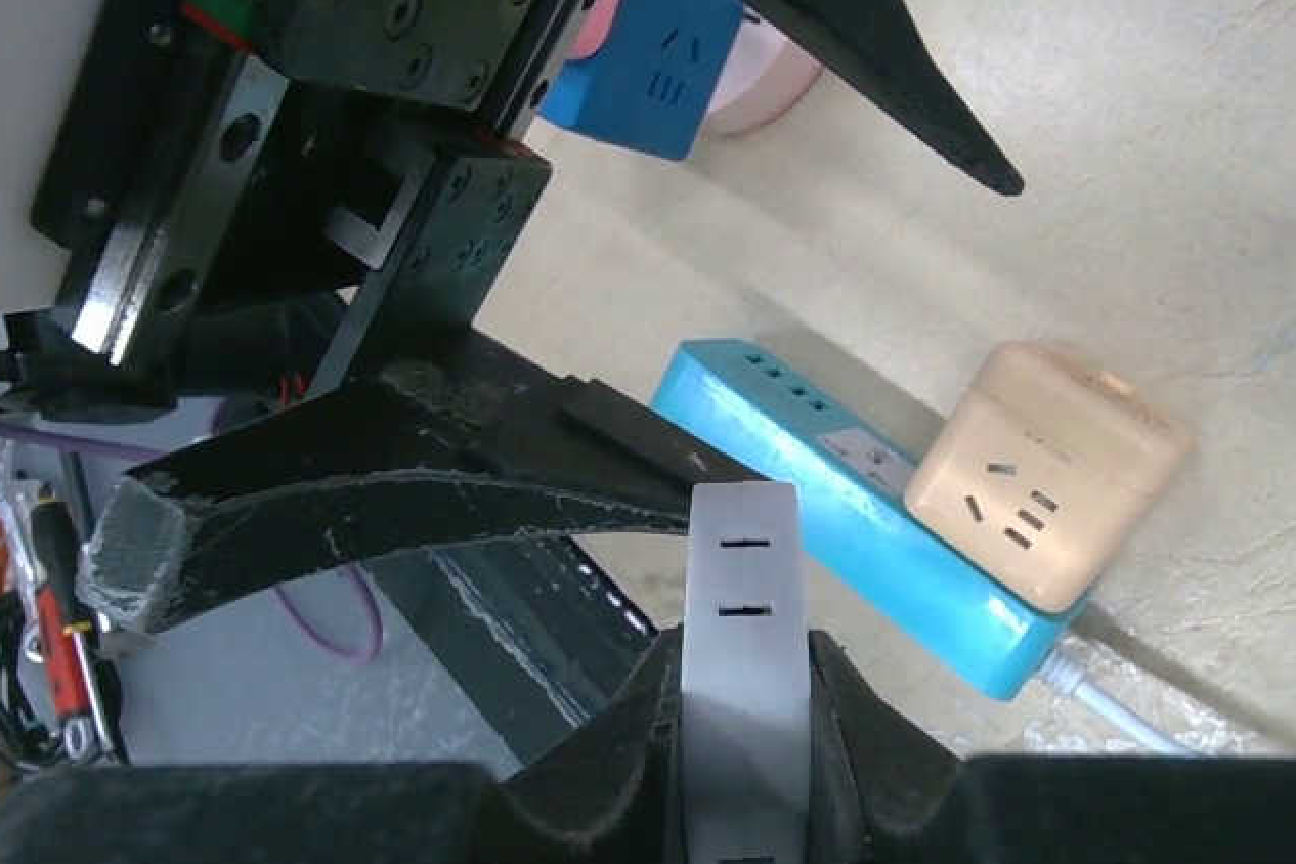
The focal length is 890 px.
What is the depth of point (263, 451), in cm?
11.8
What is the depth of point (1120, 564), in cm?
28.5
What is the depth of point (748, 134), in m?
0.336
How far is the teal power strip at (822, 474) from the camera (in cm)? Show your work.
Actual size ~ 15.3 cm
Endpoints: (675, 355), (1045, 654)
Apparent size = sqrt((1045 - 675)**2 + (654 - 355)**2) = 476 px
Depth = focal length * actual size / apparent size = 890 * 15.3 / 476 = 28.6 cm
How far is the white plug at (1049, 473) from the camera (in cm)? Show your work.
Actual size ~ 5.6 cm
Endpoints: (957, 408), (1129, 531)
Apparent size = sqrt((1129 - 957)**2 + (531 - 408)**2) = 211 px
Depth = focal length * actual size / apparent size = 890 * 5.6 / 211 = 23.6 cm
